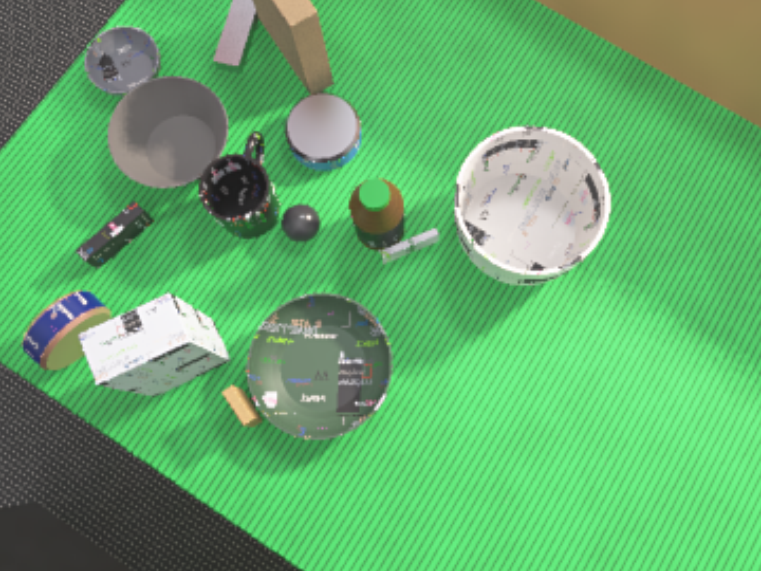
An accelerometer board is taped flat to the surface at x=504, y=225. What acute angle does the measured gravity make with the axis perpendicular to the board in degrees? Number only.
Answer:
0
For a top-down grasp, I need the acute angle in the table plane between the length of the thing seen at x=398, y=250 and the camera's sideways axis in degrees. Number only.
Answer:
23
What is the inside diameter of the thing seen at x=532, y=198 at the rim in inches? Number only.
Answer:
6
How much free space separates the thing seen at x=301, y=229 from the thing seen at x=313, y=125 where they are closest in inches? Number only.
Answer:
2
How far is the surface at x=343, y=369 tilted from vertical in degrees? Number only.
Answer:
90
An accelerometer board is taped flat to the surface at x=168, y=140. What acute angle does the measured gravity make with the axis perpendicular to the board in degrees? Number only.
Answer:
0
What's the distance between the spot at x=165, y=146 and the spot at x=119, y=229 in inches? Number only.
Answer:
5
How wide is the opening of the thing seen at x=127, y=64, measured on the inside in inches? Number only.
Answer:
3
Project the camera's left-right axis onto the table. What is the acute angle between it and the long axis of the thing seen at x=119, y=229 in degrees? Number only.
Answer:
44
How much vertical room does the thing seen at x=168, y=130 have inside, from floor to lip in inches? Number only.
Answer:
2
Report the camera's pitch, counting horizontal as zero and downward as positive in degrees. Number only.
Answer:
78
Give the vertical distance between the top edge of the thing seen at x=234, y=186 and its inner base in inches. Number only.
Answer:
3
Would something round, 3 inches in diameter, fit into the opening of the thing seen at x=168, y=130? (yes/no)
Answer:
yes
